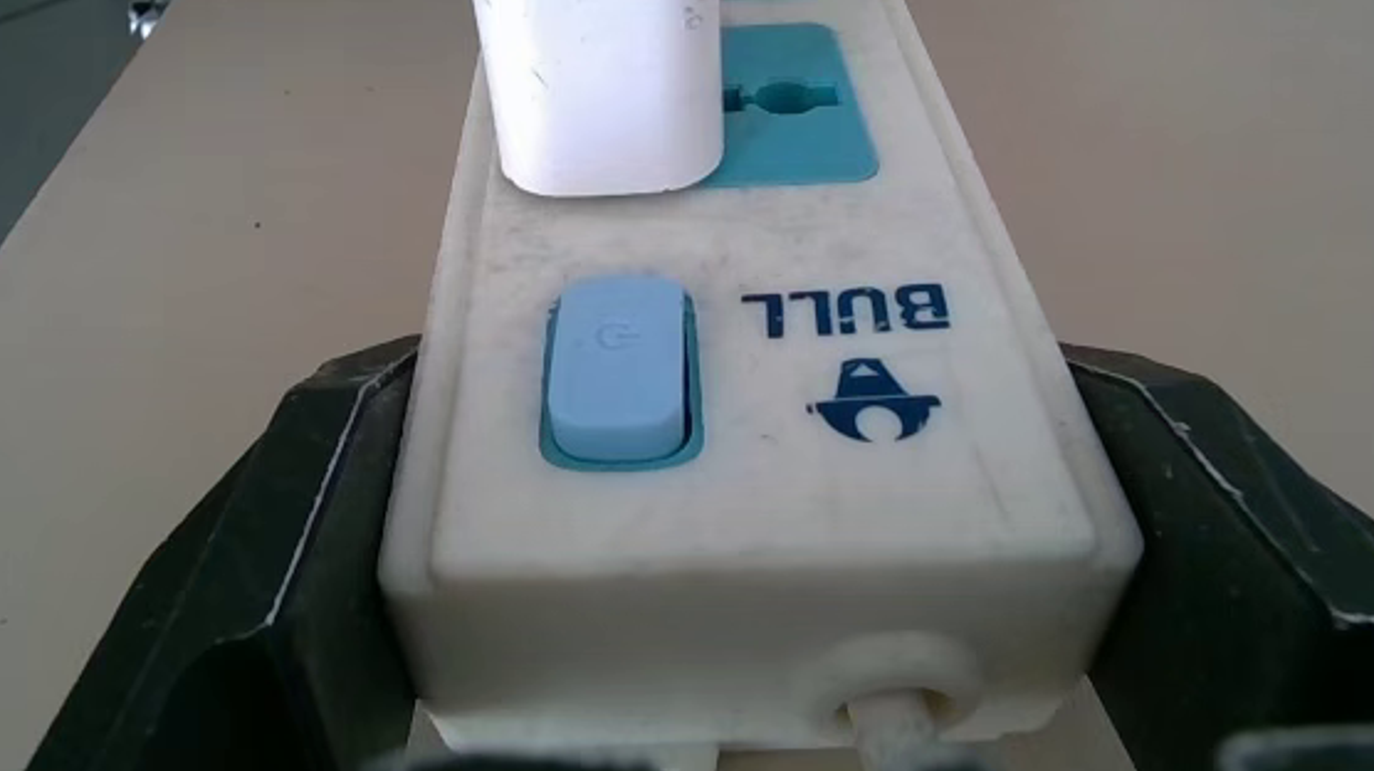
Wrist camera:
- Which way would a fan aimed from the blue switch at the power strip push the air, right or left as seen by the camera?
- Right
- In a left-right flipped copy of this picture, which side would the blue switch be on relative to the power strip, right or left?
- Right
